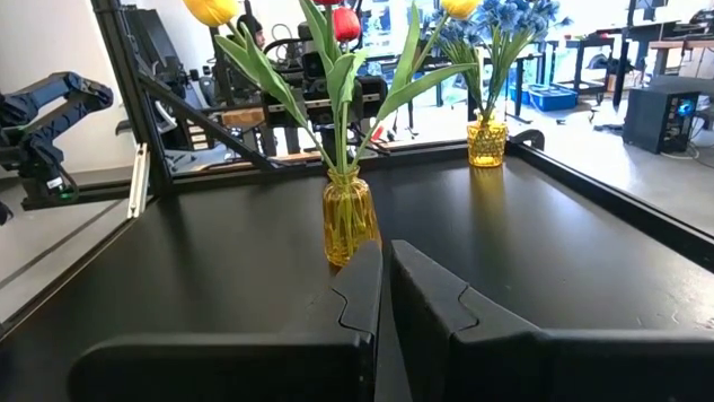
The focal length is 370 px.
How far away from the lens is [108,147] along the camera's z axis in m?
4.12

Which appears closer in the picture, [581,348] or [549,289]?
[581,348]

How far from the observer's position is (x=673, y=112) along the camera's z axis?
289.8 centimetres

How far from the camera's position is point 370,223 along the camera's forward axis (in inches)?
16.02

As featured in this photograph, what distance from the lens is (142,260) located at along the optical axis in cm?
49.1

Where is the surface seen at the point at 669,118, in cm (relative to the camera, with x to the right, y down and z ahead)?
(252.8, -67.1, 291.9)

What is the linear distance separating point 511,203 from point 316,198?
31.3cm

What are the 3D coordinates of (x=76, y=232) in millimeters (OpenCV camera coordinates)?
(-480, 53, 619)

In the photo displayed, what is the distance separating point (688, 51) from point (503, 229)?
13.028ft

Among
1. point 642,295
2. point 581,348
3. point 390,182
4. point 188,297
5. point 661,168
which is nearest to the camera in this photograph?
point 581,348

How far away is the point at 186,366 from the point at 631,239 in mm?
499

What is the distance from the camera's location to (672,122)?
2.93 meters

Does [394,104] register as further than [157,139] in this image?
No

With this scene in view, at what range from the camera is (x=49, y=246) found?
1.867ft

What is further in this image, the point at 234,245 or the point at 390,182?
the point at 390,182

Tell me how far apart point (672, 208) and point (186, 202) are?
2643mm

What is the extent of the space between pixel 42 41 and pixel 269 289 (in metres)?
4.44

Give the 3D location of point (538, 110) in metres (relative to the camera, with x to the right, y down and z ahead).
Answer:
(2.441, -1.223, 4.878)

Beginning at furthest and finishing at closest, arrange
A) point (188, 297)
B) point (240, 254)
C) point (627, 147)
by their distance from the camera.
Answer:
point (627, 147) > point (240, 254) > point (188, 297)

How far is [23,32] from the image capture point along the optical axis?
10.956ft

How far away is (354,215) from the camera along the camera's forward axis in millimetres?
394

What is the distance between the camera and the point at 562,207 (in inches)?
19.80

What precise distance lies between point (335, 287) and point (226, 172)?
768 mm
